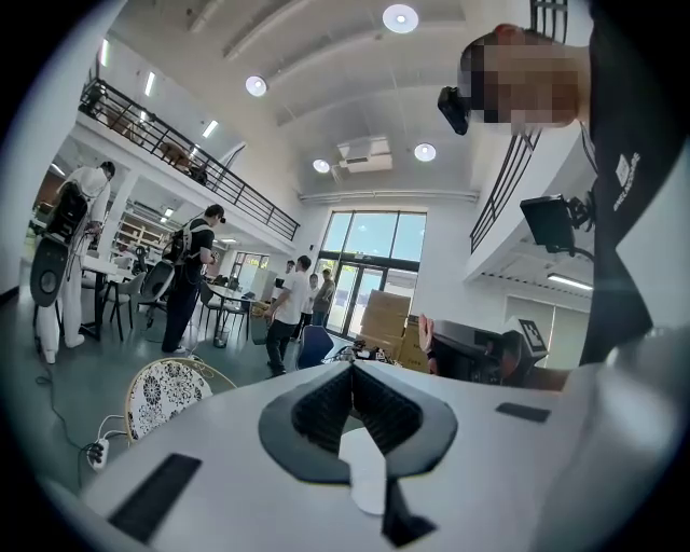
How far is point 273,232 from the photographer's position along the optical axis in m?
4.979

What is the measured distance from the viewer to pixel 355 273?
194.70 inches

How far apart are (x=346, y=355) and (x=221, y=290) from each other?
2.499 m

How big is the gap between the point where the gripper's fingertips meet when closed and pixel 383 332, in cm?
290.3

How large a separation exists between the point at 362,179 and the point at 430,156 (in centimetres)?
232.7

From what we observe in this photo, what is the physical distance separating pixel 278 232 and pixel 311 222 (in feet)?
4.169

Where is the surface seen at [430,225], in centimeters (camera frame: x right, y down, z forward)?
(228.9, -144.1, 408.0)

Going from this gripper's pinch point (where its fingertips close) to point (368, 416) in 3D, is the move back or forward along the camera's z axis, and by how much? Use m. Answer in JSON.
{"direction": "back", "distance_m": 0.026}

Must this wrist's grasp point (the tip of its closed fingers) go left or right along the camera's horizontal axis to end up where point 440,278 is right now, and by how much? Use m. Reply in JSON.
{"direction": "right", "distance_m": 2.293}

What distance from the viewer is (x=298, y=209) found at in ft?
19.371

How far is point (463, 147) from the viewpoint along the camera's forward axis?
9.073 feet

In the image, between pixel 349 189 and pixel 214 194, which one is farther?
pixel 349 189

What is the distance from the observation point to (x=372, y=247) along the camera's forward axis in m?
4.881

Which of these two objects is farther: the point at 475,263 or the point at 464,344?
the point at 475,263

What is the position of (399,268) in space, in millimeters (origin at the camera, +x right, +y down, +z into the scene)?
(1444, -253, 4395)

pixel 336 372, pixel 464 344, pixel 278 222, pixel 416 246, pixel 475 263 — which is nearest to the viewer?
pixel 336 372

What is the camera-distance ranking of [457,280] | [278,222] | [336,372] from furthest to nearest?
[278,222] > [457,280] > [336,372]

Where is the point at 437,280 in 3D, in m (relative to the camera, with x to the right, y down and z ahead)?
(2.220, 0.069, 3.731)

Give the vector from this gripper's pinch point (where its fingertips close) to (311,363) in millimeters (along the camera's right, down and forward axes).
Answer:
(-353, 761, 1306)

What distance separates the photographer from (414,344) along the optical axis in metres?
2.571

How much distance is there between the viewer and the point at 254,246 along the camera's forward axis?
216.68 inches

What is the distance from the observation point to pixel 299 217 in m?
6.023

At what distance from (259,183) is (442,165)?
5367 millimetres

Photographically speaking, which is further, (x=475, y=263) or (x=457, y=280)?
(x=457, y=280)

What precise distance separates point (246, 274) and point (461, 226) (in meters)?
7.199

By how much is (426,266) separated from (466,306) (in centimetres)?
138.3

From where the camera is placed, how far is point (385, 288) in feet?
14.695
